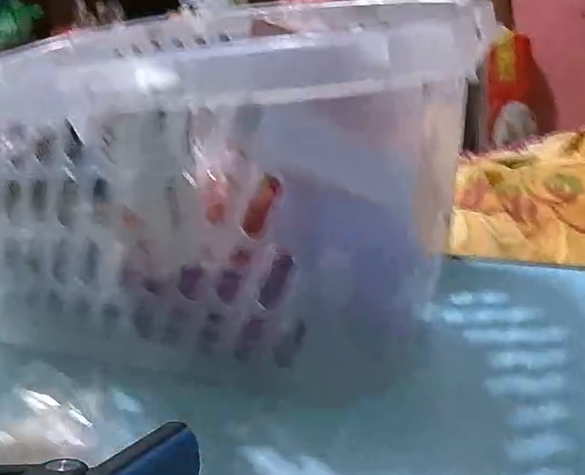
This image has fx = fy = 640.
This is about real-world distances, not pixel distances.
Straight-line distance, pixel x=417, y=2 to pixel x=390, y=112: 6.1 inches.
The camera is separated from pixel x=417, y=2 by 12.0 inches.
In camera coordinates, pixel x=354, y=280 has a depth of 8.1 inches.
Measured from the camera, pixel x=425, y=32 is 6.5 inches away.
Between pixel x=102, y=368 and pixel x=425, y=456, the one that comes first in depth is pixel x=425, y=456.
Pixel x=390, y=112 appears at a camera distance of 7.0 inches.
